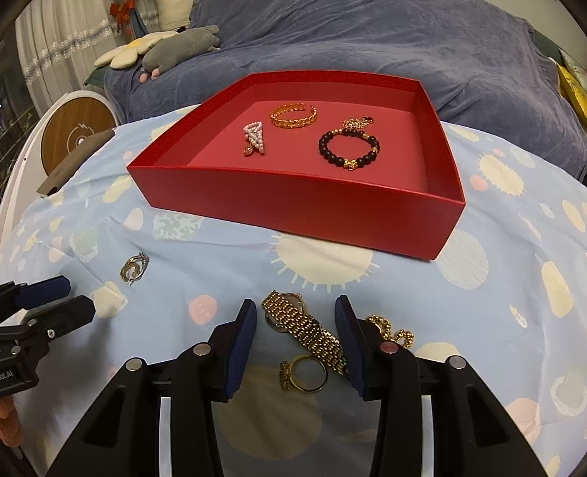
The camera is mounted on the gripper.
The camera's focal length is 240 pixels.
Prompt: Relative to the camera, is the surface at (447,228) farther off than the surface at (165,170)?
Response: no

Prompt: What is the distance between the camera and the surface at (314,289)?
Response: The surface at (314,289) sits about 5.1 inches away.

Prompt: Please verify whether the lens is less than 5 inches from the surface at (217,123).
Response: no

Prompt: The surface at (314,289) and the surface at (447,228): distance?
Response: My estimate is 3.2 inches.

